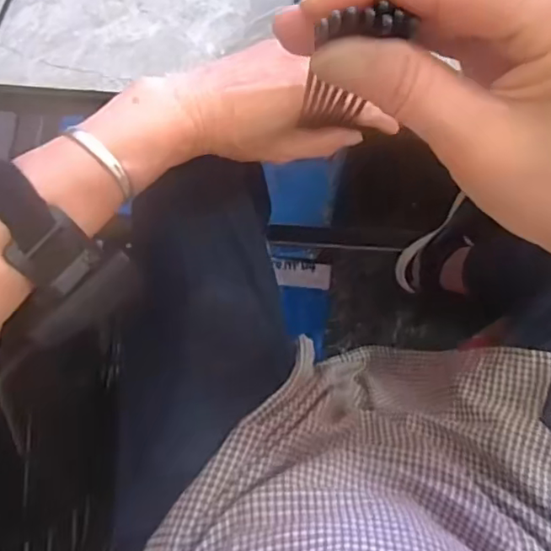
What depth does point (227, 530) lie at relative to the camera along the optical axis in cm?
43.7

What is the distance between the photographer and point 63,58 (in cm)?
37.5

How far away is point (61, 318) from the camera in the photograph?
0.33 meters

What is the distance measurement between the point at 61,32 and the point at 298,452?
0.38 metres

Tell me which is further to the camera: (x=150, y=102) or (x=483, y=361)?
(x=483, y=361)

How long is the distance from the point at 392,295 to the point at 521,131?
37.32 inches

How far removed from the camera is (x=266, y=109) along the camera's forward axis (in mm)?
329

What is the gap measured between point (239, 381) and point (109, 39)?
0.29m

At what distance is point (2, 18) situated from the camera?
0.38 m

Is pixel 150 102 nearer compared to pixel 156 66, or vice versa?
pixel 150 102

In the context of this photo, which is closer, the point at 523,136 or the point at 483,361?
the point at 523,136

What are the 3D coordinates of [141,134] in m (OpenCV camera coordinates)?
(-0.074, -0.080, 0.310)

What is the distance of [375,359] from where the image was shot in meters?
0.70

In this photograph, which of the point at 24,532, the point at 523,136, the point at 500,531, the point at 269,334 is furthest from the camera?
the point at 24,532

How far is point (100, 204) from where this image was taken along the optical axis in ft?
1.01

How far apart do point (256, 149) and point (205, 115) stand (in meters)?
0.04

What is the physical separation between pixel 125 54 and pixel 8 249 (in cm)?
16.9

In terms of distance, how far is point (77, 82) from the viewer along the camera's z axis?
0.38 meters

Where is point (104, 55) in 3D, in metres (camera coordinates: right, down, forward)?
(-0.118, -0.153, 0.375)

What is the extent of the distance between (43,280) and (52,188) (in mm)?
50

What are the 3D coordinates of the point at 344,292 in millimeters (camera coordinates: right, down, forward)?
(134, 26, 1117)

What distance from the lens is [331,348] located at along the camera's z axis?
1.11 metres

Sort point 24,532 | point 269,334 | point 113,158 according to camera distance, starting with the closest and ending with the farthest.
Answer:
point 113,158, point 269,334, point 24,532
